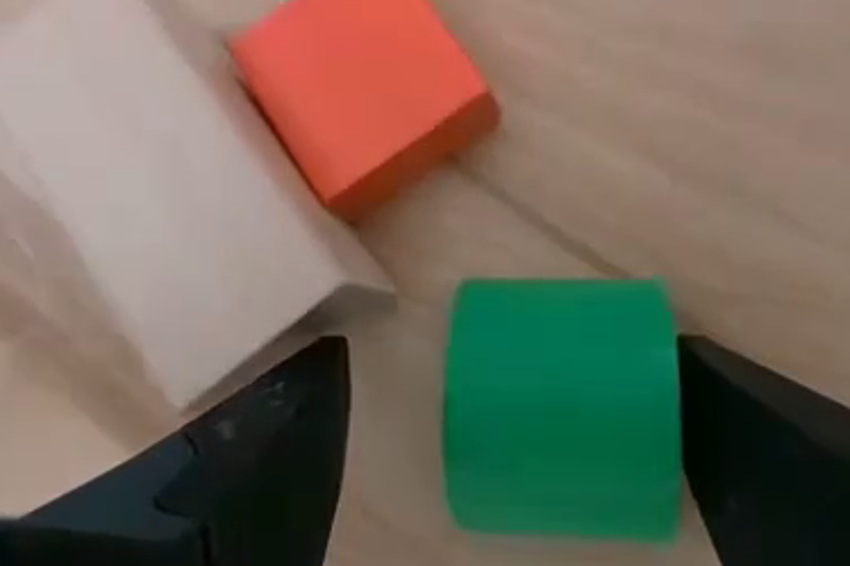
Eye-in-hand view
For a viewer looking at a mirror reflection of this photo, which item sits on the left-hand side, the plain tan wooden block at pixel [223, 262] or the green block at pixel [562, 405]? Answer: the green block
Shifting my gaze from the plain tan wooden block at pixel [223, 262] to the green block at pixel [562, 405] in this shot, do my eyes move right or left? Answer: right
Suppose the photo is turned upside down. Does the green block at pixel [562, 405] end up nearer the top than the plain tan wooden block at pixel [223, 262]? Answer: yes
